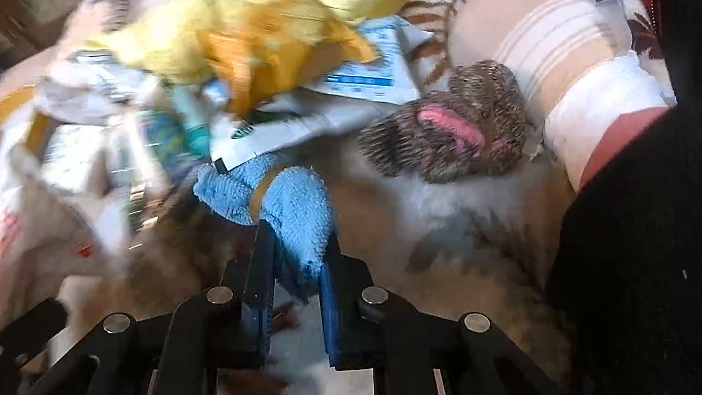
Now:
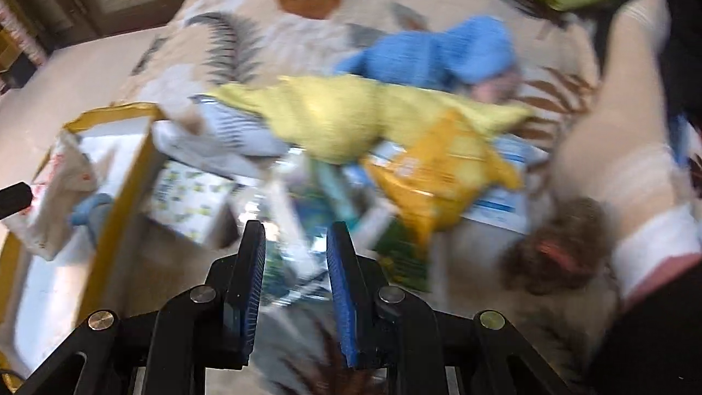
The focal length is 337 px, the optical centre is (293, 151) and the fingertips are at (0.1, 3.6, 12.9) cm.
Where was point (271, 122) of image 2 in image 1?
[118, 54]
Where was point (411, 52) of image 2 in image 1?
out of view
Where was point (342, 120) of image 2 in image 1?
[177, 31]
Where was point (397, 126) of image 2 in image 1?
[233, 23]
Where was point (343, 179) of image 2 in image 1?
[204, 98]
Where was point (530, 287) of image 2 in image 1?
[427, 173]
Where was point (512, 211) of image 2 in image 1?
[390, 84]
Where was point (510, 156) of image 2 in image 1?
[377, 31]
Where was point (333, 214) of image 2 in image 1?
[181, 128]
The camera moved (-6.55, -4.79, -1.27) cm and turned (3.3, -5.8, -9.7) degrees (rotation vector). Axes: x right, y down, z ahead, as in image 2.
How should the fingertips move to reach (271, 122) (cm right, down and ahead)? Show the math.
Match in image 1: (118, 54)
Lens distortion: too large to triangulate
Depth ≈ 21.2 cm
Right of the camera = (x - centre x) × depth / focal length = (271 - 293) × 21.2 / 337 = -1.4 cm
Down from the camera = (y - centre y) × depth / focal length = (122 - 151) × 21.2 / 337 = -1.8 cm
Offset = (right, down, depth) - fingertips = (-1.4, -1.8, 21.2) - (0.1, 3.6, 12.9) = (-1.5, -5.4, 8.3) cm
Would closing now pinch that exact spot? no
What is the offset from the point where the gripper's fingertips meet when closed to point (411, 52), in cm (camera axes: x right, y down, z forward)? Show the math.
Match in image 1: out of view, so can't triangulate
Depth ≈ 22.6 cm
Right of the camera ≈ 8.5 cm
Down from the camera ≈ -7.2 cm
Offset = (right, down, depth) - fingertips = (8.5, -7.2, 22.6) - (0.1, 3.6, 12.9) = (8.4, -10.8, 9.7) cm
Would closing now pinch that exact spot? no
